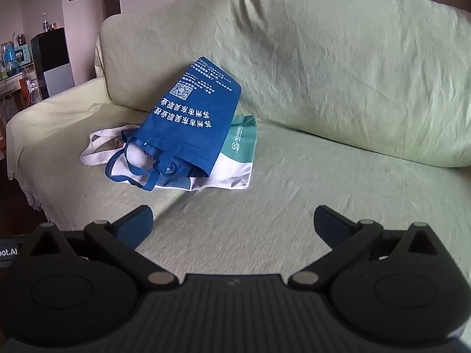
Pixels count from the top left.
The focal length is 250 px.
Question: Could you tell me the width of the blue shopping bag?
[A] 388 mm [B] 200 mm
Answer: [B] 200 mm

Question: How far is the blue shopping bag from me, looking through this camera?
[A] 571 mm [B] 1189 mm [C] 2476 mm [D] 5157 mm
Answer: [A] 571 mm

